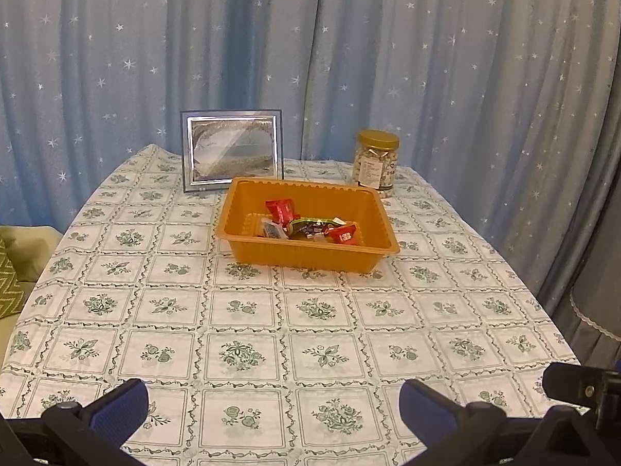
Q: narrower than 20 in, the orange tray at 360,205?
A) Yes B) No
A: A) Yes
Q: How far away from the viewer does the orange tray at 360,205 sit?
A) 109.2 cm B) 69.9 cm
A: B) 69.9 cm
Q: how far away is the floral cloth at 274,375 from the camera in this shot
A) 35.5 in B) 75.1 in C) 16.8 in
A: C) 16.8 in
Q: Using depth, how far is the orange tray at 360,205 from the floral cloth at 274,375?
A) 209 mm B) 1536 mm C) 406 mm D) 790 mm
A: C) 406 mm
